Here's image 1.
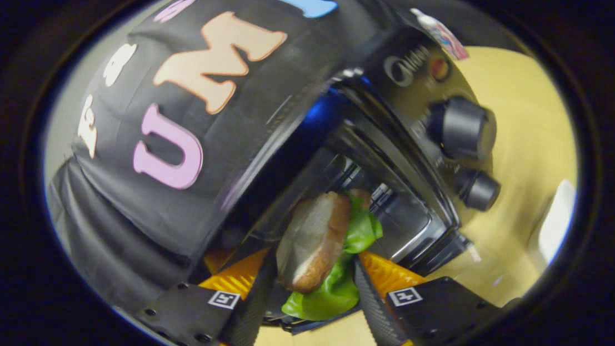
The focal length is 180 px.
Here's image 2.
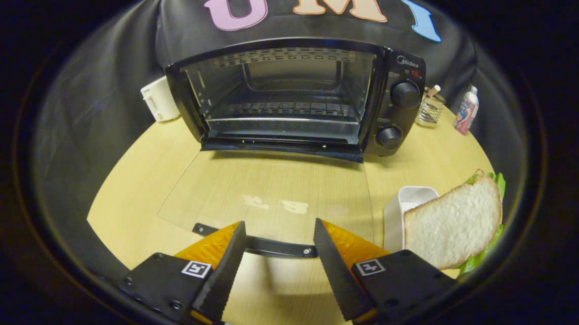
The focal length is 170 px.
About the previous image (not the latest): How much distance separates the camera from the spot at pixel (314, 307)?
approx. 92 millimetres

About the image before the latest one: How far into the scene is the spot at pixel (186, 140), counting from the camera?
approx. 428 millimetres

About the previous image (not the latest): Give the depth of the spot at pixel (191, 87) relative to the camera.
approx. 384 millimetres

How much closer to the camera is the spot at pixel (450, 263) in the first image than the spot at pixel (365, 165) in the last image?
134 millimetres

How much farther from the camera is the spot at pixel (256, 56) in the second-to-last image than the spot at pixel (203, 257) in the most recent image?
322 millimetres

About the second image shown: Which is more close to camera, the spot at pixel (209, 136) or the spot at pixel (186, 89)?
the spot at pixel (186, 89)

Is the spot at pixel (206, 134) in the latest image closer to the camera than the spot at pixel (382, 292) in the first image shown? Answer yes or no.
no

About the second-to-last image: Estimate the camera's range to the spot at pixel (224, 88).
approx. 408 millimetres

